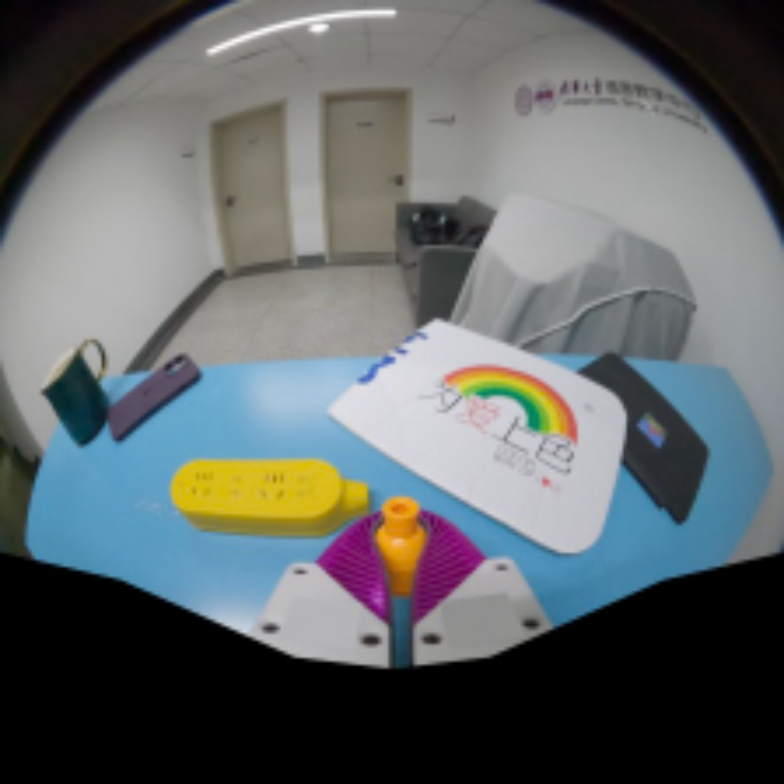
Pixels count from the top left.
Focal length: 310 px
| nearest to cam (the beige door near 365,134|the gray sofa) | The gray sofa |
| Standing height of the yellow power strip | 3.4 centimeters |
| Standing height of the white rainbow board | 2.1 centimeters |
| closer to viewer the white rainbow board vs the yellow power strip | The yellow power strip |
